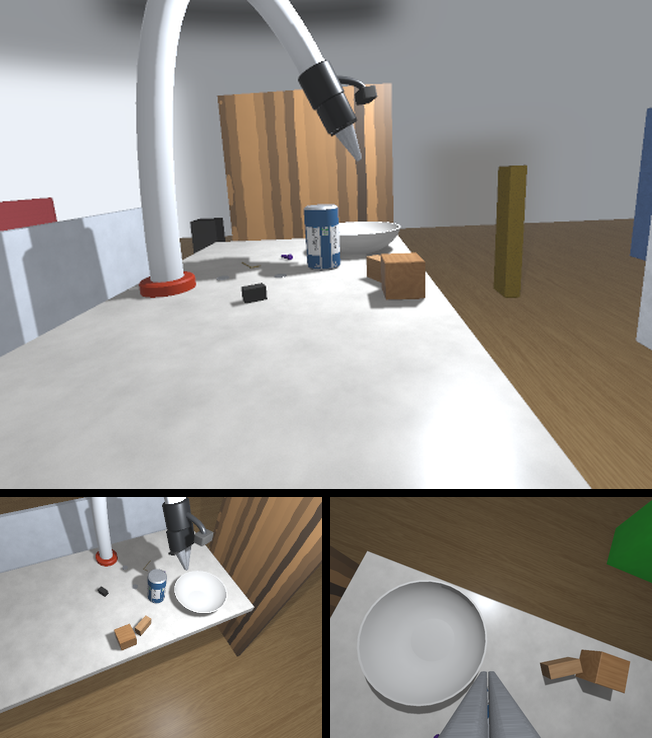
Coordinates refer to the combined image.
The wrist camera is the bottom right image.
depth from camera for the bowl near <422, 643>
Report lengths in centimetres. 29.7 centimetres
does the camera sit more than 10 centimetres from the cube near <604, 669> Yes
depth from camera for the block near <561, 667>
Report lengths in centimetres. 28.6 centimetres
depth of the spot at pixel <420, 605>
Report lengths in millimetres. 296 millimetres
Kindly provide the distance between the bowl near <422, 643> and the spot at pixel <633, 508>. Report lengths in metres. 1.777 metres
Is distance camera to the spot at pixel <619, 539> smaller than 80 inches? Yes
